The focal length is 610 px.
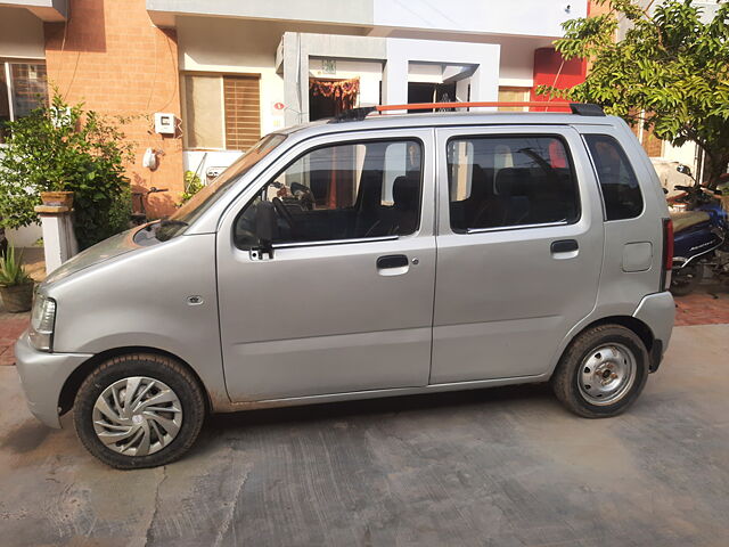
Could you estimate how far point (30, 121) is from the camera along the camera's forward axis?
7.66 metres

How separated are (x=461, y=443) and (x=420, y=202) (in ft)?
5.14

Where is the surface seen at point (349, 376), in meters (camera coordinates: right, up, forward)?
(-0.09, -0.63, 3.72)

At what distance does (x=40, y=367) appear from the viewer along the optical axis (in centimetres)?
335

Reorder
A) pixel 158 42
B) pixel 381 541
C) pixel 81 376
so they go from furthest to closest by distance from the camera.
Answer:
pixel 158 42 > pixel 81 376 > pixel 381 541

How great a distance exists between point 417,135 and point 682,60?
181 inches

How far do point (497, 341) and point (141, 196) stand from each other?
8336 millimetres

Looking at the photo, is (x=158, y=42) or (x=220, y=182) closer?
(x=220, y=182)

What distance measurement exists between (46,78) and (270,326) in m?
8.98

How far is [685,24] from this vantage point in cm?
669

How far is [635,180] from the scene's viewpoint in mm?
4012

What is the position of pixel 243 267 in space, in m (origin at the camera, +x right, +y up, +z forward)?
(-0.69, 0.04, 3.45)

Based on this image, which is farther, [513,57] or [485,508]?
[513,57]

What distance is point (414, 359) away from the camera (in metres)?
3.79

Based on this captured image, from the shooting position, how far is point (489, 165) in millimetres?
3873

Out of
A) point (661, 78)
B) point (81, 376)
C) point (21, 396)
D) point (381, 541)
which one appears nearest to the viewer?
point (381, 541)

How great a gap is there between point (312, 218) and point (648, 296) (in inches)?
90.9

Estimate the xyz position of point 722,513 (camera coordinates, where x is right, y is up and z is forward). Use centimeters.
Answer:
(186, -124, 316)

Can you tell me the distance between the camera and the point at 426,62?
32.0 ft

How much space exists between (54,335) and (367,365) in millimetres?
1773

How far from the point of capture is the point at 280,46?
9.91 metres

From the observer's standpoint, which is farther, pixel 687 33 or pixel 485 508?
pixel 687 33

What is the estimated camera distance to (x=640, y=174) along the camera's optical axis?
402cm
